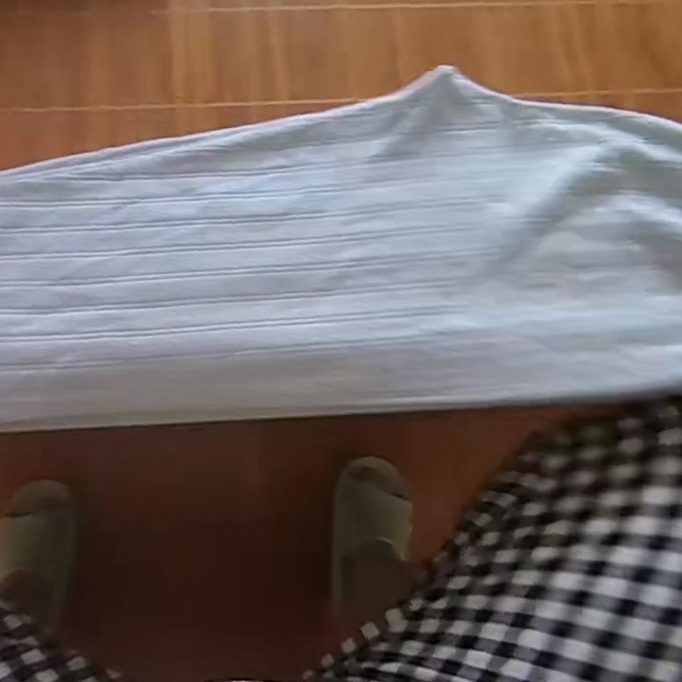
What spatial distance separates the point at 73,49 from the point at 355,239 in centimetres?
23.0

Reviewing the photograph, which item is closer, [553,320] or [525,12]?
[553,320]

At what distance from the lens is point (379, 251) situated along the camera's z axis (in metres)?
0.38

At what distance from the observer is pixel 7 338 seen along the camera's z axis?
32.0 centimetres

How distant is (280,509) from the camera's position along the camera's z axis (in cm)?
77.2

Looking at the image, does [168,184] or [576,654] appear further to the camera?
[576,654]

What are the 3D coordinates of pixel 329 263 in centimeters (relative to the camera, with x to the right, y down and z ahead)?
(-1.1, -5.0, 37.6)

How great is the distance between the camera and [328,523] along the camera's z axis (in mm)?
771

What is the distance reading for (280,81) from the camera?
391mm

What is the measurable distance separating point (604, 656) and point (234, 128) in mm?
387

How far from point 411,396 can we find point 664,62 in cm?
30.4

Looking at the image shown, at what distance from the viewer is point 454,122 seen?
0.41m

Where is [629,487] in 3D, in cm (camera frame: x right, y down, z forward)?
(17.2, 8.6, 44.0)

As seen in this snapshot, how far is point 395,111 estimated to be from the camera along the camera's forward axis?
0.39 m

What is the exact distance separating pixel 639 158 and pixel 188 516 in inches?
23.60

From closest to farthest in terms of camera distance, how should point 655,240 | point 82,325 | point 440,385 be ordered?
1. point 82,325
2. point 440,385
3. point 655,240

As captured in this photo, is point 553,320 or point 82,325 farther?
point 553,320

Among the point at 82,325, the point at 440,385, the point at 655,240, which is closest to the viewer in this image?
the point at 82,325

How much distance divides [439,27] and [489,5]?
0.04 meters

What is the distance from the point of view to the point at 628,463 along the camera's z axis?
1.470 ft

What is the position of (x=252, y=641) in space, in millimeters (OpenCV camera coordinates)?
(-112, 339, 732)

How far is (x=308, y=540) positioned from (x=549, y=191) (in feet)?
1.70

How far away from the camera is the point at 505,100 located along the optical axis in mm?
419
